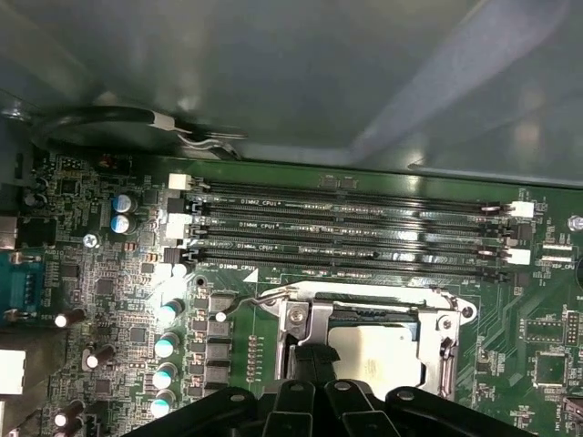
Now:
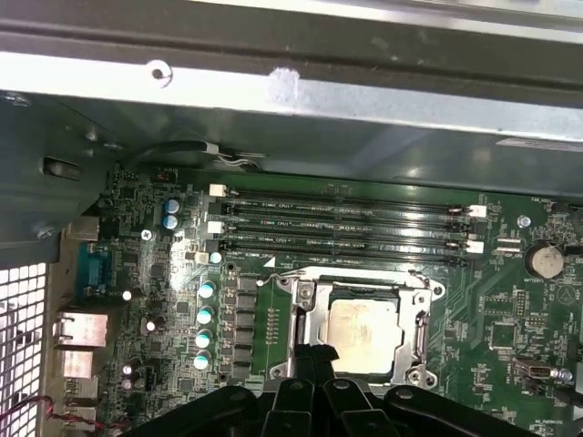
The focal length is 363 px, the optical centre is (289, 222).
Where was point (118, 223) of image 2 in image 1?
[54, 225]
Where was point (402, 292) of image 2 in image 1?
[422, 315]
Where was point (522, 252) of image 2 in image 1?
[574, 262]
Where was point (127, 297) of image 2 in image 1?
[62, 322]
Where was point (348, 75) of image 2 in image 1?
out of view
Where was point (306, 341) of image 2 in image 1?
hidden
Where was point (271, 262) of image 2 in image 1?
[253, 276]
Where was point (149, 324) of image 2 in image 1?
[90, 359]
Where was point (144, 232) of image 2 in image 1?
[87, 237]
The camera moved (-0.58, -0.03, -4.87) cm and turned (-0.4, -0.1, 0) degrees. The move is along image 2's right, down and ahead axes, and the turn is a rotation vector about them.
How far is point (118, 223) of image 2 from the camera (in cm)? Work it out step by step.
In image 1: (54, 225)
Lens distortion: small
Corrected for the turn = (54, 225) rotated by (0.4, 0.1, 0) degrees = (55, 222)
Disparity in x = 55 - 118 = -63 px
Pixels from centre = 55 - 289 = -234 px
Depth = (focal length * move right - pixels from centre * move ahead) / disparity = (363 * (-0.58) - (-234) * (-4.87)) / (-63) = (-210.54 - 1139.58) / (-63) = -1350.12 / (-63) = 21.4 cm
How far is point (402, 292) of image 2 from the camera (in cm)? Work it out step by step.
In image 1: (422, 315)
Lens distortion: small
Corrected for the turn = (422, 315) rotated by (0.4, 0.1, 0) degrees = (422, 312)
Disparity in x = 422 - 402 = 20 px
Pixels from centre = 422 - 289 = 133 px
Depth = (focal length * move right - pixels from centre * move ahead) / disparity = (363 * (-0.58) - 133 * (-4.87)) / 20 = (-210.54 - (-647.71)) / 20 = 437.17 / 20 = 21.9 cm
